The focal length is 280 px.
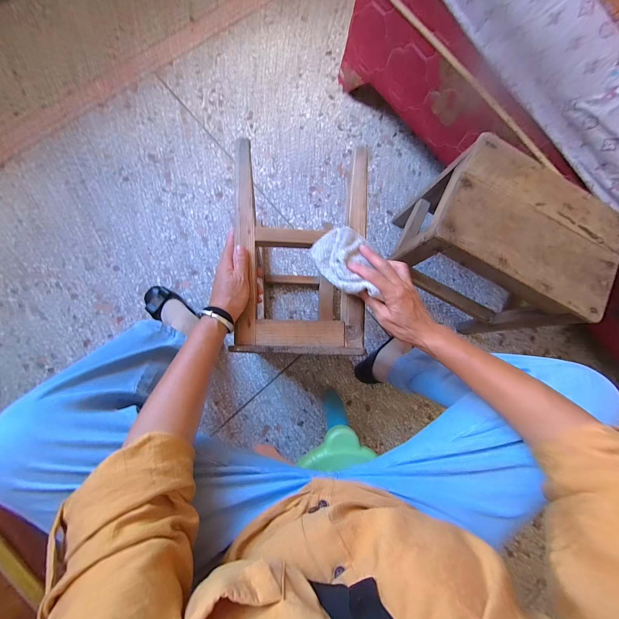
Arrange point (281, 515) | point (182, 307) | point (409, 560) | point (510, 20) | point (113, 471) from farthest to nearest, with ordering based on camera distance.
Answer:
1. point (182, 307)
2. point (510, 20)
3. point (281, 515)
4. point (113, 471)
5. point (409, 560)

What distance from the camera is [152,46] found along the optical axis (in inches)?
31.48

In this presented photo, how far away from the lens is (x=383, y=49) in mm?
656

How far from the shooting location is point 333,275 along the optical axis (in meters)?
0.41

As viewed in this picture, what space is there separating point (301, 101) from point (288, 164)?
8.22 inches

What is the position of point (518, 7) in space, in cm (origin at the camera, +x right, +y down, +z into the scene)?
(31.3, -45.1, 41.5)

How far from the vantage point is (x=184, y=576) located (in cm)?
22.8

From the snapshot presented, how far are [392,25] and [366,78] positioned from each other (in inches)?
5.68

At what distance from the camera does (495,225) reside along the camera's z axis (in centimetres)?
45.1

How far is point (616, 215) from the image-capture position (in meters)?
0.48

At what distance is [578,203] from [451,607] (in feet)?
1.96

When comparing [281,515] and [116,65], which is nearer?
[281,515]

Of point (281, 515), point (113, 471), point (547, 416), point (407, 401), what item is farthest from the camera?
point (407, 401)

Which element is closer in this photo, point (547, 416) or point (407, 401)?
point (547, 416)

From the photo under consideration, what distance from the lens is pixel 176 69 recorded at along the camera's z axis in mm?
799

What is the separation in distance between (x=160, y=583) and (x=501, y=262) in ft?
1.82

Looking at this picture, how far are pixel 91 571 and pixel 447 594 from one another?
0.25 m

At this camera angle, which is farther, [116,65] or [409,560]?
[116,65]

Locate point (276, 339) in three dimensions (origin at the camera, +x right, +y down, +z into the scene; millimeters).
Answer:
(-49, 45, 417)

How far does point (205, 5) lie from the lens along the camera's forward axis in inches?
32.79

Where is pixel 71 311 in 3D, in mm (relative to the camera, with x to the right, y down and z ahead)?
(-588, 4, 685)

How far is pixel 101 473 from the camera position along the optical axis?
0.25m
